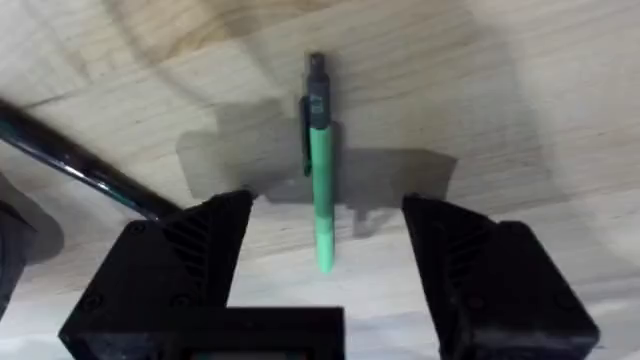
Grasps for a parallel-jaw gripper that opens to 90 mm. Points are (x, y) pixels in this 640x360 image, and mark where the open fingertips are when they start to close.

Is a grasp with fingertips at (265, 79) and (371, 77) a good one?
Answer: No

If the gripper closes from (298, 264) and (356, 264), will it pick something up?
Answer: No

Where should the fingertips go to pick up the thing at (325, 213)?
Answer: [[292, 184], [355, 184]]

